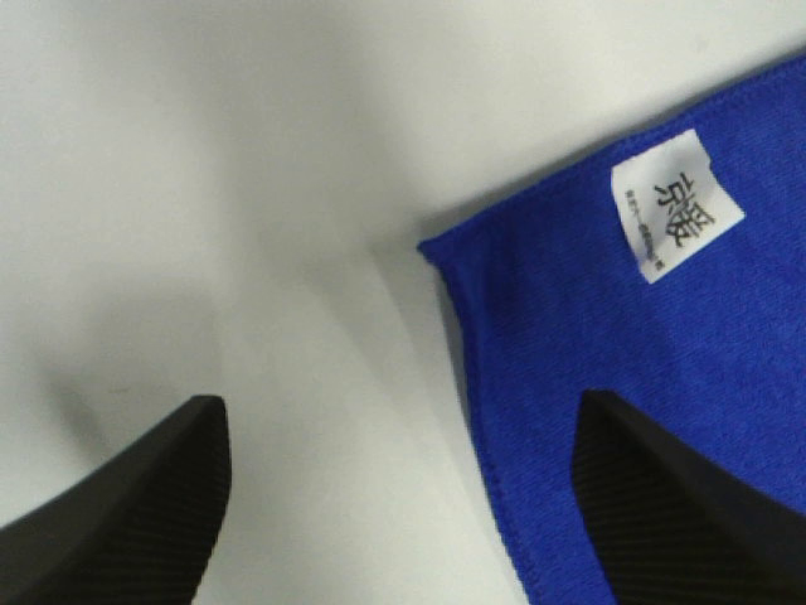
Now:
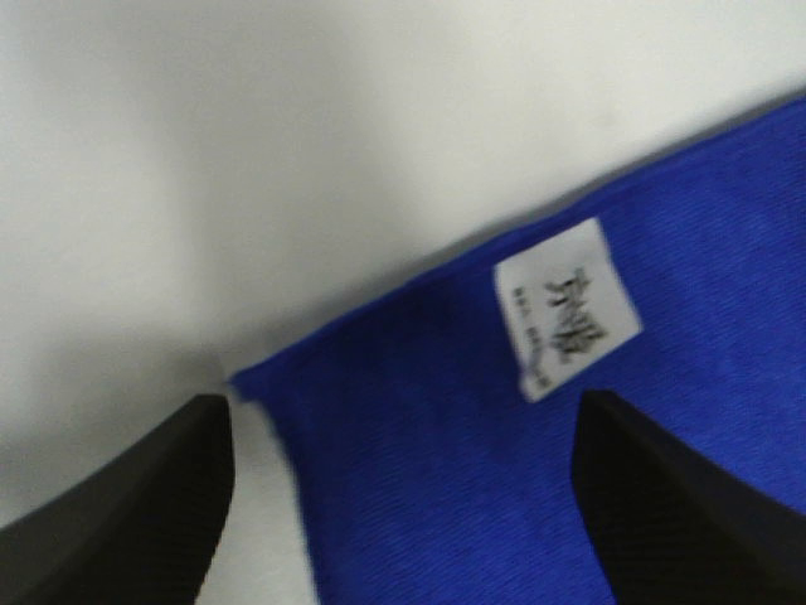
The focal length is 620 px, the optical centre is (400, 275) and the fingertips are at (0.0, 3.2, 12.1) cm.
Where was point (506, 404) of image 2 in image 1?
[621, 291]
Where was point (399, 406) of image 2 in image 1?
[535, 292]
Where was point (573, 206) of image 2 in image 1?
[677, 118]
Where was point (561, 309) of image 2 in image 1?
[668, 207]
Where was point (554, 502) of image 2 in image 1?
[662, 378]
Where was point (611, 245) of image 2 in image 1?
[710, 153]
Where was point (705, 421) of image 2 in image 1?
[791, 313]
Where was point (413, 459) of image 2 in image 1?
[545, 336]
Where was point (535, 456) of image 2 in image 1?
[646, 338]
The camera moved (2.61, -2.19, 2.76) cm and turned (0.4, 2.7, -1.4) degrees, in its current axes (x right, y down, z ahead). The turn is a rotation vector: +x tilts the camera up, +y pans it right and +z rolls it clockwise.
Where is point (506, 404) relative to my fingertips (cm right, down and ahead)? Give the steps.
In image 1: (621, 291)
Lens distortion: small
With the camera's turn undone = (621, 291) rotated by (-0.4, -2.7, 1.4) degrees = (588, 300)
Parallax in y = 300 − 404 = -104 px
Pixels from centre = 300 − 275 = 25 px
Depth = (focal length × move down − pixels from centre × move ahead) / parallax = (620 × (-2.19) − 25 × 2.76) / (-104) = (-1357.8 − 69) / (-104) = -1426.8 / (-104) = 13.7 cm
Right of the camera = (x − centre x) × depth / focal length = (506 − 400) × 13.7 / 620 = 2.3 cm
Down from the camera = (y − centre y) × depth / focal length = (404 − 275) × 13.7 / 620 = 2.9 cm
From the fingertips = (right, down, depth) − fingertips = (2.3, 2.9, 13.7) − (0.0, 3.2, 12.1) = (2.3, -0.3, 1.6) cm
Is that point where the fingertips would close? no
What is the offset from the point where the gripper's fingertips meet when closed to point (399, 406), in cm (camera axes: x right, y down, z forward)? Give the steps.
In image 1: (535, 292)
Lens distortion: small
With the camera's turn undone = (535, 292) rotated by (-0.4, -2.7, 1.4) degrees = (504, 299)
Parallax in y = 299 − 406 = -107 px
Pixels from centre = 299 − 275 = 24 px
Depth = (focal length × move down − pixels from centre × move ahead) / parallax = (620 × (-2.19) − 24 × 2.76) / (-107) = (-1357.8 − 66.24) / (-107) = -1424.04 / (-107) = 13.3 cm
Right of the camera = (x − centre x) × depth / focal length = (399 − 400) × 13.3 / 620 = 0.0 cm
Down from the camera = (y − centre y) × depth / focal length = (406 − 275) × 13.3 / 620 = 2.8 cm
From the fingertips = (right, down, depth) − fingertips = (0.0, 2.8, 13.3) − (0.0, 3.2, 12.1) = (0.0, -0.4, 1.2) cm
Is that point where the fingertips would close? maybe
